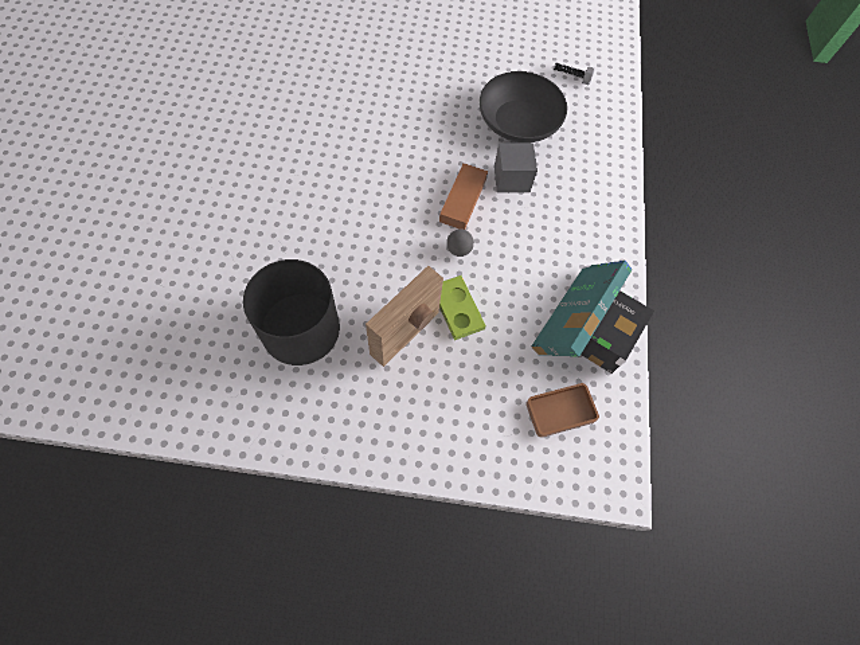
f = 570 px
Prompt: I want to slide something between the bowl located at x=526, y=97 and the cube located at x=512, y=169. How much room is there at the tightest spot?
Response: 2.0cm

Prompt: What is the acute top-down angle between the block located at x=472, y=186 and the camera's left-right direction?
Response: 69°

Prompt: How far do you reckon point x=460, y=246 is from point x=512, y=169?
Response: 14.7cm

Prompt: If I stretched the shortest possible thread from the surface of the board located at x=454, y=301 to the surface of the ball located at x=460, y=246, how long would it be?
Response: 2.9cm

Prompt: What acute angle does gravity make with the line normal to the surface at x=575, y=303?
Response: 55°

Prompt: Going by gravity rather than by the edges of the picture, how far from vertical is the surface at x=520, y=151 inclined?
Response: 90°

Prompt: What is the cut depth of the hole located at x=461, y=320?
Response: 0.9cm

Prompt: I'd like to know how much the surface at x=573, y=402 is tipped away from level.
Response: 0°

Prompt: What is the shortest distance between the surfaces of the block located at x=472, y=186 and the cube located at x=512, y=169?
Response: 1.5cm

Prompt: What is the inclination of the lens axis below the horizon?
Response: 66°

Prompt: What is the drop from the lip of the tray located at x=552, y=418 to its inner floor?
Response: 1.1cm

